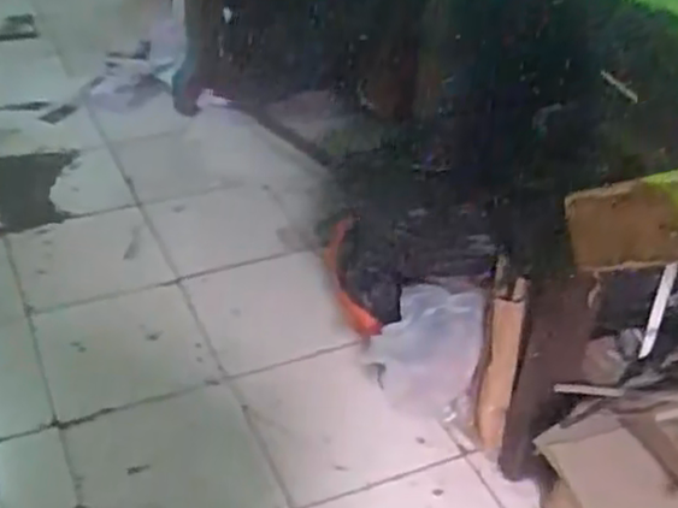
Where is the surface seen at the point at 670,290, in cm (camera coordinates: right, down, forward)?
(41.6, 4.8, 111.1)

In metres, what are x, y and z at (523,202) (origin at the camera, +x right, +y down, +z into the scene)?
(0.248, -0.068, 1.181)

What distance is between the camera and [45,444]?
4.331 feet

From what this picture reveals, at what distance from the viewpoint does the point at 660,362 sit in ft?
3.771

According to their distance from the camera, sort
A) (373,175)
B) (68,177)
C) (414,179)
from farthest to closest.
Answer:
(68,177), (373,175), (414,179)

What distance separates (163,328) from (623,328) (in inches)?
31.31

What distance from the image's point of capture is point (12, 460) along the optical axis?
50.49 inches

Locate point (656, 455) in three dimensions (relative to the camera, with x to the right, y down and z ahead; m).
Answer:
(0.414, 0.265, 1.138)

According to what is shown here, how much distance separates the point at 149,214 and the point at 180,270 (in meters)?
0.181

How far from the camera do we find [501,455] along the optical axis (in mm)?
1313

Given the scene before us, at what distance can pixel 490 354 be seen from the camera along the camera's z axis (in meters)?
1.269

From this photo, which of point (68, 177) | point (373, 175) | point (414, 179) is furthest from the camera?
point (68, 177)

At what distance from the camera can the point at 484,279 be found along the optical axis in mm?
1259

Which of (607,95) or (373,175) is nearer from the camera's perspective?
(607,95)

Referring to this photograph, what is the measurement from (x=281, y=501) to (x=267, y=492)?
0.024m

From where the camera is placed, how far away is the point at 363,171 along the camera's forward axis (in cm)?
158.6

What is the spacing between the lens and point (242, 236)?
1.728m

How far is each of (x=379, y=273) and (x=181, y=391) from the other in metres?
0.406

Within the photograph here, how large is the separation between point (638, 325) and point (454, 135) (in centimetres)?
37.5

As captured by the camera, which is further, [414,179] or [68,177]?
[68,177]

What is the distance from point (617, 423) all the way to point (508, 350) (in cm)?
17.8

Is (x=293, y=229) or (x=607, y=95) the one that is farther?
(x=293, y=229)

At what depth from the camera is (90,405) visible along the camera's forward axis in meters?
1.440
